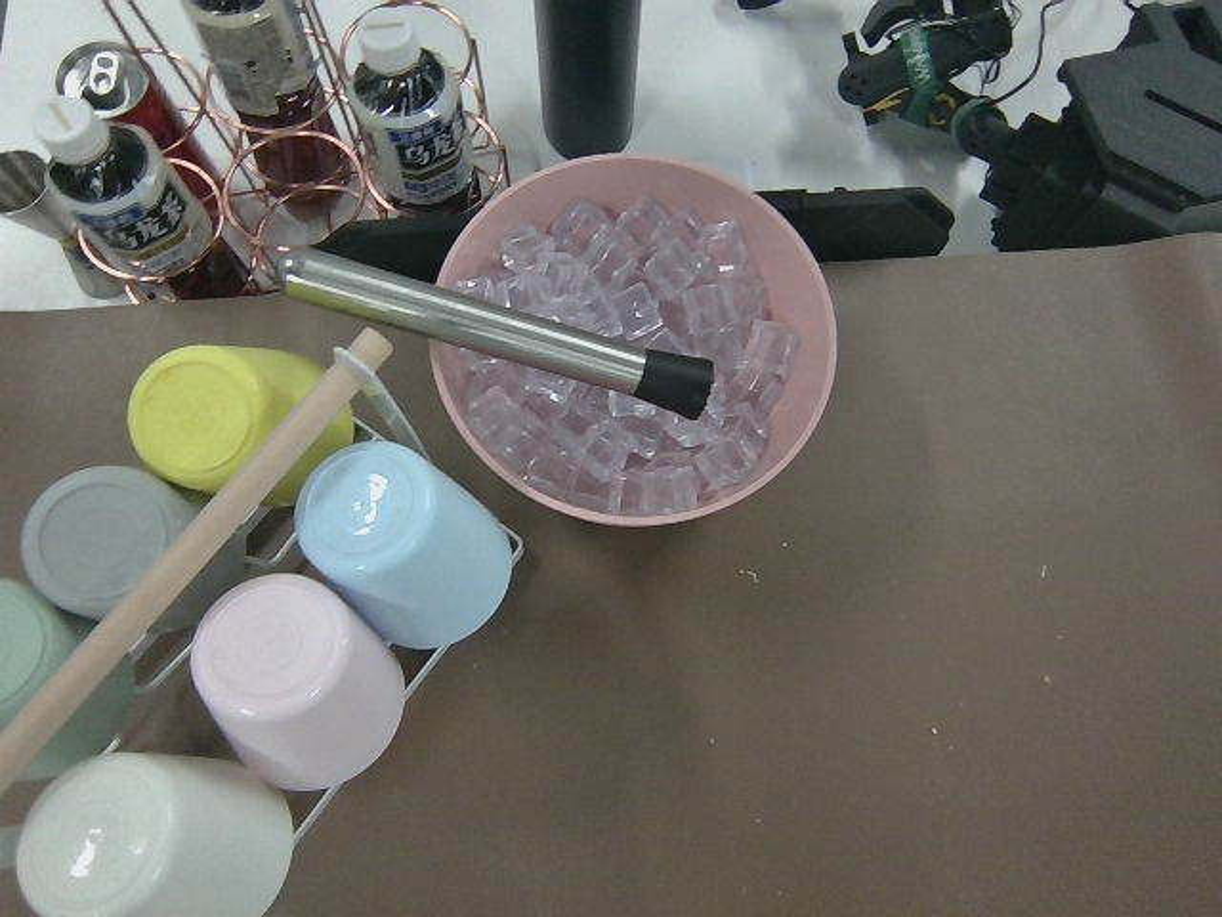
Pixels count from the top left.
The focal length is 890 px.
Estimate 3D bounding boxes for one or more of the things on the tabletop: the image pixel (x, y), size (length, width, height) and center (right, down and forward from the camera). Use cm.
pink bowl: [797, 289]; [19.8, 19.2, 8.8]; [1.1, -5.4, 48.4] cm

